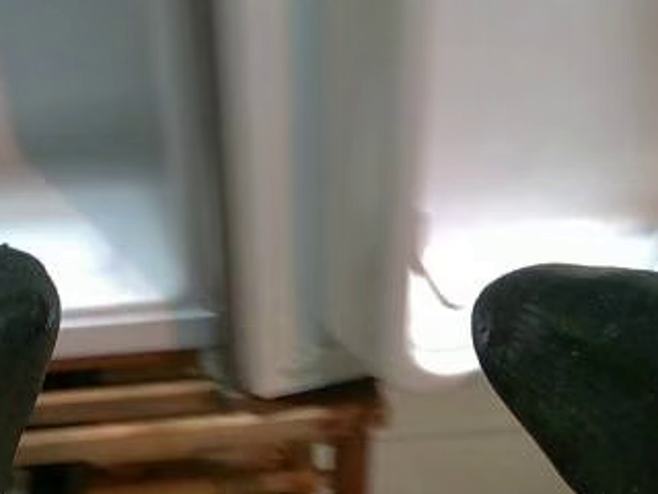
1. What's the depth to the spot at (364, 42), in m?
0.285 m
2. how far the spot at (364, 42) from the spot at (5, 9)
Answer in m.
0.332 m
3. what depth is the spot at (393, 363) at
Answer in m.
0.331 m
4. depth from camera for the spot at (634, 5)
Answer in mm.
326 mm
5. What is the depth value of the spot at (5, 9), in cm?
52.0 cm
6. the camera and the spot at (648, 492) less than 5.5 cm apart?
Nope
